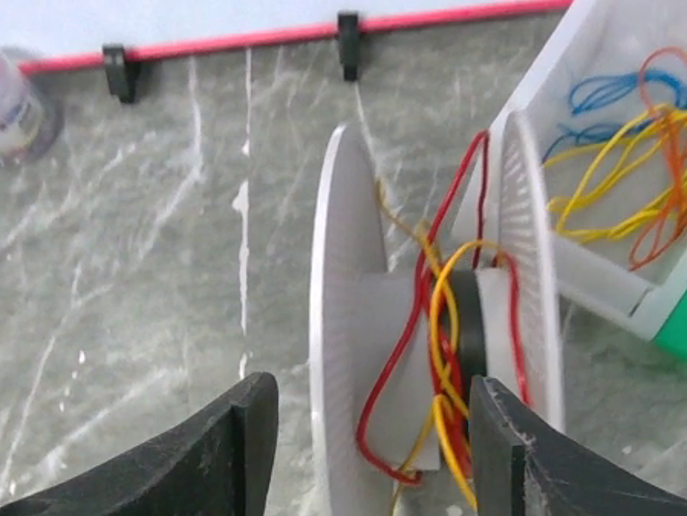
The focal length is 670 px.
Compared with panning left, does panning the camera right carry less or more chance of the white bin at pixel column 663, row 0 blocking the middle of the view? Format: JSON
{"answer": "more"}
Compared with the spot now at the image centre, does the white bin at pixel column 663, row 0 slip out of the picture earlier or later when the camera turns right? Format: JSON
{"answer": "later"}
